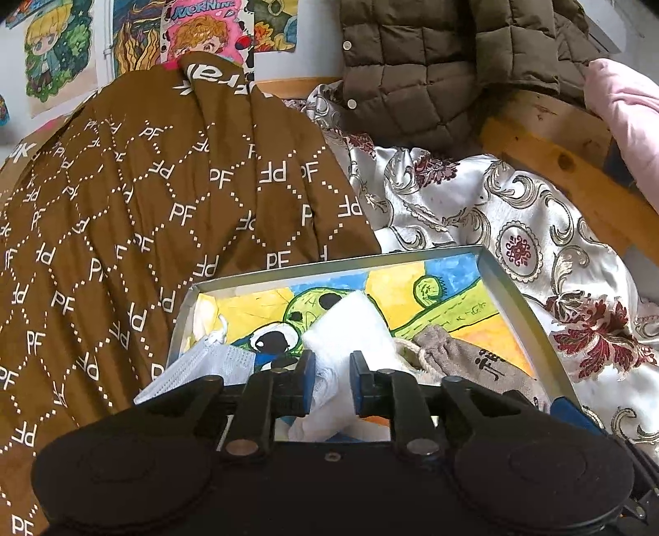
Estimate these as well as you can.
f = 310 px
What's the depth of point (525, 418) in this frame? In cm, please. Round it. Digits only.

6

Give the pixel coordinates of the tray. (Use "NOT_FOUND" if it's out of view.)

(515, 297)

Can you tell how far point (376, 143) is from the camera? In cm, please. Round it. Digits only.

57

